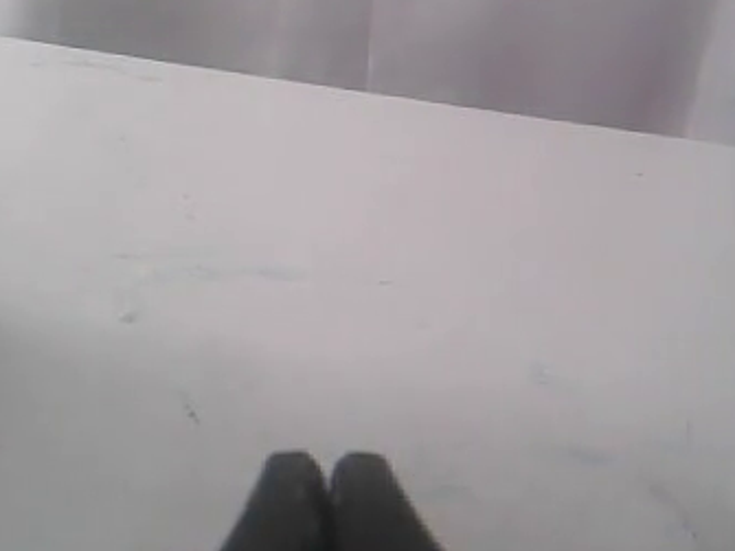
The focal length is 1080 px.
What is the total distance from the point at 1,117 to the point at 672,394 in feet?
1.312

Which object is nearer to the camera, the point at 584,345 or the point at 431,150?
the point at 584,345

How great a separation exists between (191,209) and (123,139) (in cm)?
9.0

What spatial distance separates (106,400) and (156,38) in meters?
0.460

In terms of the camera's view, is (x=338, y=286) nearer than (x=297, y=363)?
No

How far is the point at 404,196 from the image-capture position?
23.77 inches

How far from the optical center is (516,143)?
2.263 feet

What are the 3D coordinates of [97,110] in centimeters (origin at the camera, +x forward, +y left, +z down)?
(64.7, 16.4, -10.0)

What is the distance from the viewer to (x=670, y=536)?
0.399 meters

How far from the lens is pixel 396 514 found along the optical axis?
0.334ft

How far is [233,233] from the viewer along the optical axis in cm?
54.0

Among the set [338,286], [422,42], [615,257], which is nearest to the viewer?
[338,286]

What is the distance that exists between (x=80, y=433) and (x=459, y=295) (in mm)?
201

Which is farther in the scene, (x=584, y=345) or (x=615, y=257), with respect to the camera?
(x=615, y=257)

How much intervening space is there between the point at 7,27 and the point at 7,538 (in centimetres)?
56.6

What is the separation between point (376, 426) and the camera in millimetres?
425

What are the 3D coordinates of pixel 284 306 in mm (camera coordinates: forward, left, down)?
(490, 38, 14)

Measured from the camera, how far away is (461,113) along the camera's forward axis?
72.4cm

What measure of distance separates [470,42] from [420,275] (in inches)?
12.43

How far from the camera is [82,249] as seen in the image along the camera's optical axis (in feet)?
1.664

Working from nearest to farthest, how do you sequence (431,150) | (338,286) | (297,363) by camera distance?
(297,363)
(338,286)
(431,150)

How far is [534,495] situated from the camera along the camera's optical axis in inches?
16.00

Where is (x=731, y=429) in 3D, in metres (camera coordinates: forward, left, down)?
(0.461, -0.150, 0.063)
